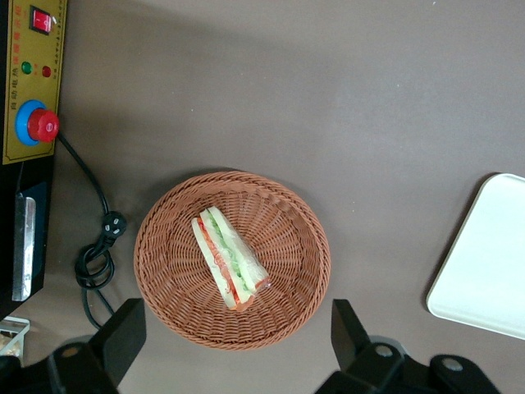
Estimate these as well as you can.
<question>What's the remaining forward stroke to the red emergency-stop button at pixel (x=41, y=125)?
1: 4.8 inches
2: 9.9 inches</question>
<answer>2</answer>
<question>What's the remaining forward stroke to the sandwich at pixel (x=228, y=257)?
1: 18.6 inches
2: 10.3 inches
3: 5.7 inches</question>
<answer>2</answer>
<question>What's the remaining forward stroke to the woven basket at pixel (x=287, y=321)?
1: 12.7 inches
2: 23.8 inches</question>
<answer>1</answer>
